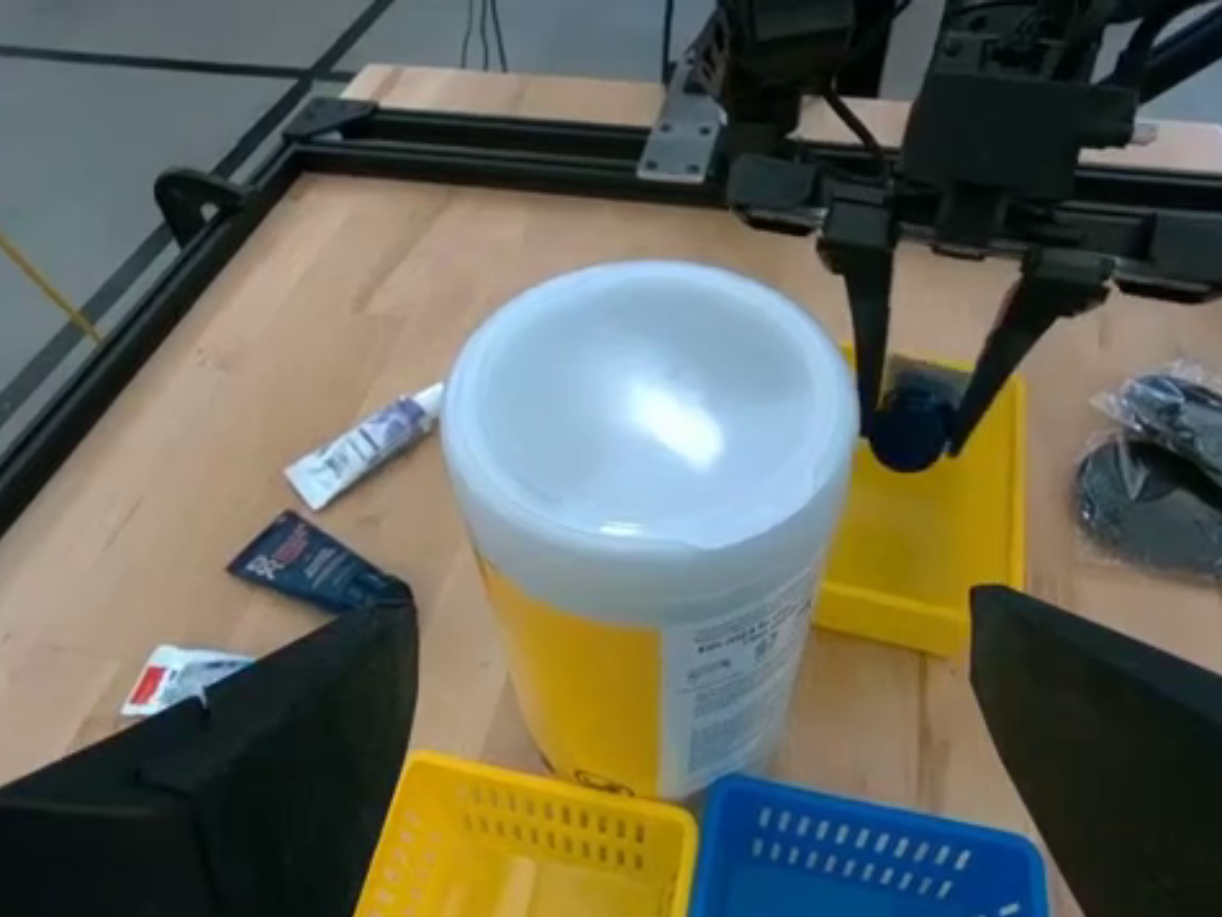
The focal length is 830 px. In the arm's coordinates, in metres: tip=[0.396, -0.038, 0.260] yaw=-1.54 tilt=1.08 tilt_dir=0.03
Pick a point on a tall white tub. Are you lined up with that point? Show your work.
Tall white tub: at (655, 502)
Where the gripper would land, going straight down: below the image
Offset right in the image ≈ -0.001 m
Offset up in the image ≈ 0.061 m
Image right, in the arm's axes = (cos(yaw), sin(yaw)) = (cos(-1.54), sin(-1.54)) = (0.031, -1.000)
Image up, in the arm's axes = (-sin(yaw), cos(yaw)) = (1.000, 0.031)
Move = offset right × image right + offset up × image up = -0.001 × (0.031, -1.000) + 0.061 × (1.000, 0.031) = (0.061, 0.003) m
Target = tip + move = (0.396, -0.038) + (0.061, 0.003) = (0.457, -0.035) m
Length of the move = √(0.061² + 0.003²) = 0.061 m
Lined up (within 0.02 m)? 0.061 ≥ 0.02, so no
